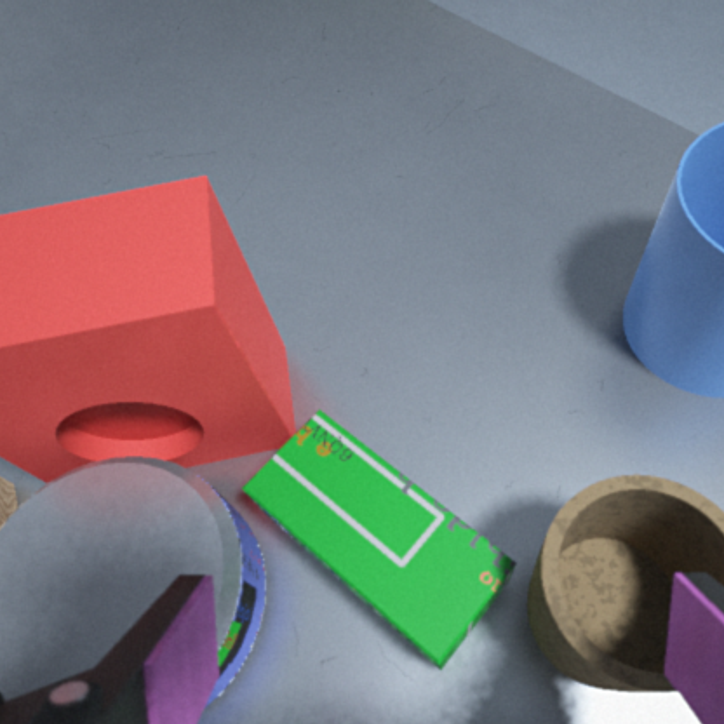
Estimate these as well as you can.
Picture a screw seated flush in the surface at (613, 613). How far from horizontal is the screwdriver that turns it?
90°.
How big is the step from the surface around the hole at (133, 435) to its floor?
0.010 metres.
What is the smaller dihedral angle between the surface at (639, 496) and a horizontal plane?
88°.
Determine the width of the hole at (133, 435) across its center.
0.045 metres.
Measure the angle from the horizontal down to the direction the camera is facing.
58°.
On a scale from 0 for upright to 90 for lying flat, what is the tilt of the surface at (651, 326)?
1°.
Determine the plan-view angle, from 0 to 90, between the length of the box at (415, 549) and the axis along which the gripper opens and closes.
41°.
